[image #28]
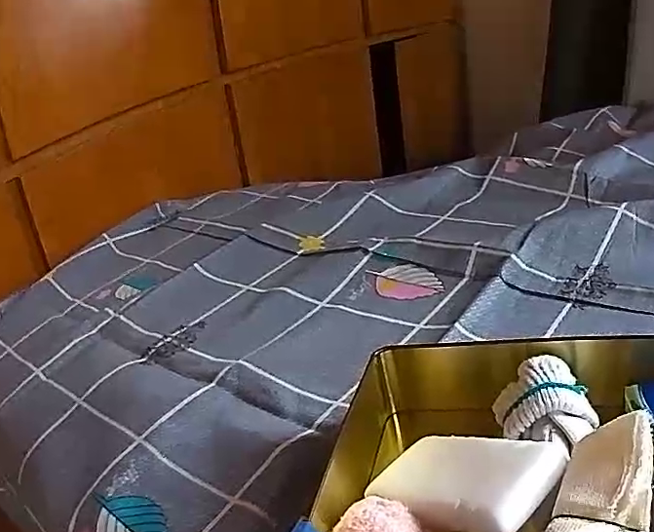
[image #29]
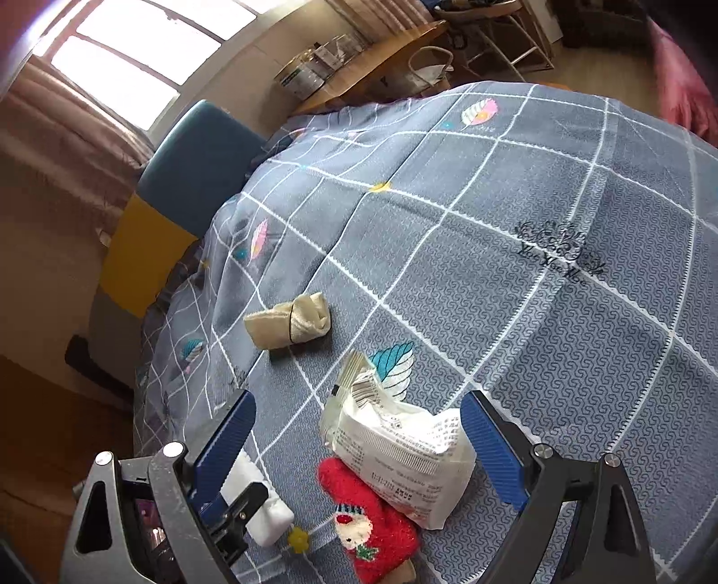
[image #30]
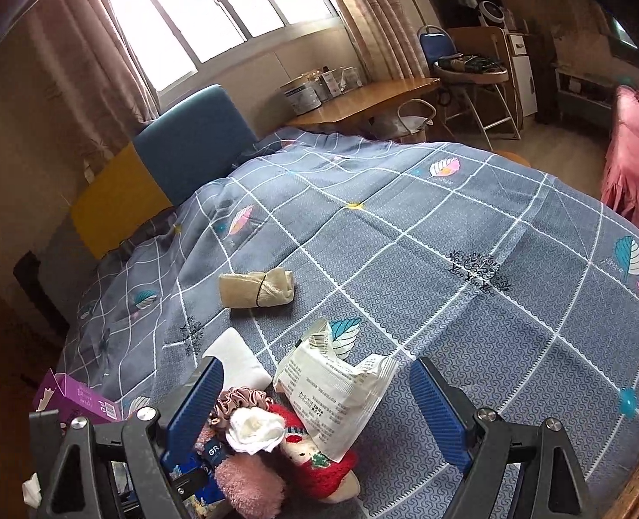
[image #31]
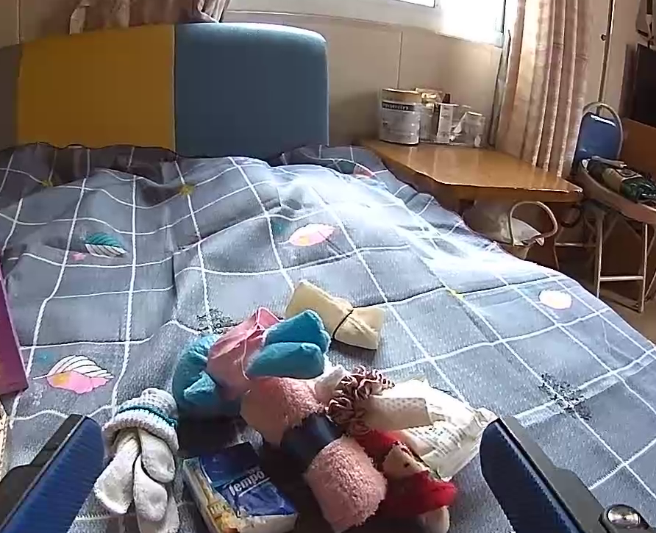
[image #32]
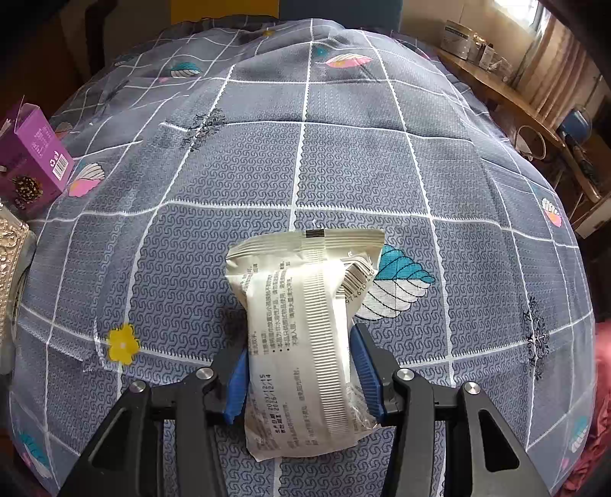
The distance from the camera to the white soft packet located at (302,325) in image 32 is 9.2 cm.
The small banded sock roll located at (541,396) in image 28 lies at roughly 29.6 cm from the camera.
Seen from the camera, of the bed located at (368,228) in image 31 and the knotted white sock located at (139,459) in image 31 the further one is the bed.
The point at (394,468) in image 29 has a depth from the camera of 14.1 cm.
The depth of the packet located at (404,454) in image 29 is 13.8 cm.
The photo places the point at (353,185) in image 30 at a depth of 43.9 cm.
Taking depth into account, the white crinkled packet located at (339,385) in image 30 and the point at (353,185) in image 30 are 34.8 cm apart.
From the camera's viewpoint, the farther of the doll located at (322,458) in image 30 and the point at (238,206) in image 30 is the point at (238,206) in image 30.
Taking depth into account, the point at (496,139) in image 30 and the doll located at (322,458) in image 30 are 189.5 cm apart.
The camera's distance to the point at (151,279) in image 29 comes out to 74.8 cm.
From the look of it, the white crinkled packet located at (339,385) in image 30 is 16.8 cm from the camera.
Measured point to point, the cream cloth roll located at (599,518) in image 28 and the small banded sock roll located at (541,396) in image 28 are 9.3 cm apart.
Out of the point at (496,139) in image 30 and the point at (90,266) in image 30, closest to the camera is the point at (90,266) in image 30.
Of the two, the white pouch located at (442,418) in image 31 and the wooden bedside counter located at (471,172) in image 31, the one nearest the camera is the white pouch.
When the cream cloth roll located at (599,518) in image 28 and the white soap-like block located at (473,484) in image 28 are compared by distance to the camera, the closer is the cream cloth roll.
